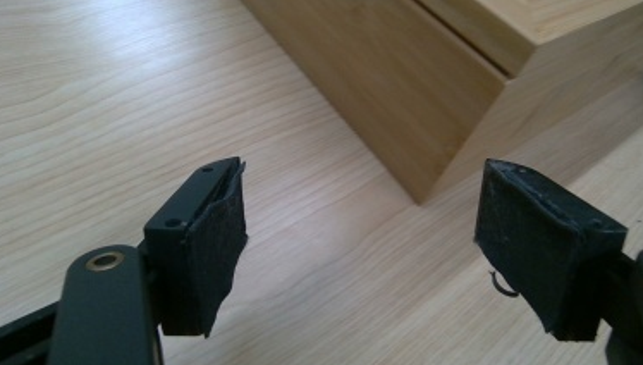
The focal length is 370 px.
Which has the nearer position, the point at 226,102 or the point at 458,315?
the point at 458,315

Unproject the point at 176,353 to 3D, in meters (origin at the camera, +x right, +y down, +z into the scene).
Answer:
(-0.049, 0.057, 0.125)

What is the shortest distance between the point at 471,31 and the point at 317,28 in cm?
8.7

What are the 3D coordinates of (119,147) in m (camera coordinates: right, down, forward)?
(-0.089, -0.016, 0.165)

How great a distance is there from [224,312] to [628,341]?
0.376 feet

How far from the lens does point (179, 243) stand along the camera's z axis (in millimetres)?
69

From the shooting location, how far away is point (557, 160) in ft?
0.66

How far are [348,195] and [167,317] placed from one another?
0.349 feet

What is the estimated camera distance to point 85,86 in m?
0.18

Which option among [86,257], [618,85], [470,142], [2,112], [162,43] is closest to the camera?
[86,257]

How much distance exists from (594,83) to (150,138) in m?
0.22

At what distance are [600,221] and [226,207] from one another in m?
0.08

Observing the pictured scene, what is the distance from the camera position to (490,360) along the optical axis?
0.456ft

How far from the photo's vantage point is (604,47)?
0.473ft

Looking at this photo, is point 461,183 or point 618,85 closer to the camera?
point 461,183

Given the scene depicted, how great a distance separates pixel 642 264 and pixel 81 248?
6.43 inches

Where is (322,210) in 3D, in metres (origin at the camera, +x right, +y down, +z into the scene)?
(0.000, 0.012, 0.163)

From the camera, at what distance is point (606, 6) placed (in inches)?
4.70

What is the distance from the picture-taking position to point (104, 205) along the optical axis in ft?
0.49

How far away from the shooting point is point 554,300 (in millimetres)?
73

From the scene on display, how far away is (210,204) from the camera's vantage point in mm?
81

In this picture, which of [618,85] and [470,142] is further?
[618,85]

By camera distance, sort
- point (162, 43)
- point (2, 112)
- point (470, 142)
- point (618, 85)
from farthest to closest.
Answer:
point (618, 85), point (162, 43), point (2, 112), point (470, 142)
